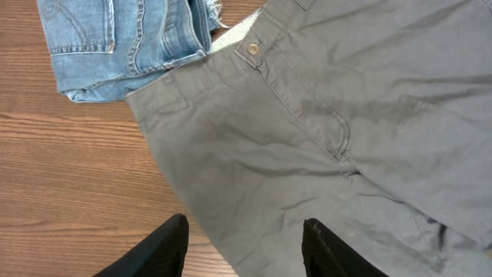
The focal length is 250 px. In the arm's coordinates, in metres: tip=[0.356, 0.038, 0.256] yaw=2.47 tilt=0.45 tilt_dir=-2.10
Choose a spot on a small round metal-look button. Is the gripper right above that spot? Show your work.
Small round metal-look button: pixel (254, 49)
Spot straight below the gripper: (258, 160)
Error right in the image ~ -0.008 m
Error up in the image ~ 0.156 m
Image right, in the arm's axes = (cos(yaw), sin(yaw)) = (cos(2.47), sin(2.47)) = (-0.783, 0.622)
Image up, in the arm's axes = (-sin(yaw), cos(yaw)) = (-0.622, -0.783)
Move = error right * image right + error up * image up = -0.008 * (-0.783, 0.622) + 0.156 * (-0.622, -0.783) = (-0.091, -0.127) m
New position = tip + move = (0.356, 0.038) + (-0.091, -0.127) = (0.265, -0.089) m
Distance to move = sqrt((-0.091)**2 + (-0.127)**2) = 0.156 m
Lined up (within 0.02 m)? 0.156 >= 0.02, so no
